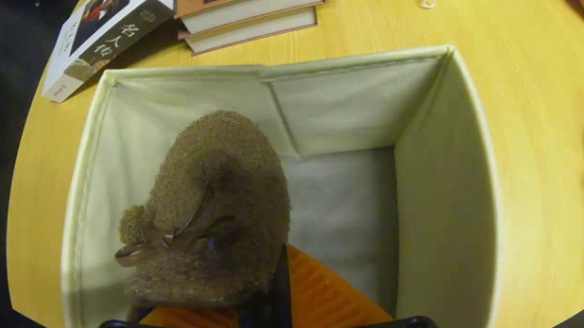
The surface at (386,109) to the surface at (328,48), how far? Use a full sentence.
The actual distance between the surface at (386,109) and the surface at (328,48) is close to 18.4cm.

What is the Euclidean distance between the surface at (352,220) and the wooden table located at (507,47)? Use a full sentence.
The estimated distance from the wooden table located at (507,47) to the surface at (352,220) is 32.0cm.

Where along the depth axis is the wooden table located at (507,47), counting from the camera? Use a full sentence.
The estimated depth of the wooden table located at (507,47) from the camera is 30.4cm.

Tell me the distance from the camera to the surface at (251,69). Use a full sentence.
The surface at (251,69) sits 14.7cm from the camera.

Estimate the distance between the camera and the surface at (328,48). Use a full sentence.
The surface at (328,48) appears at a camera distance of 33.7cm.

The surface at (354,121) to the surface at (251,69), how far? Use a full sentence.
distance from the surface at (354,121) to the surface at (251,69) is roughly 9.2cm

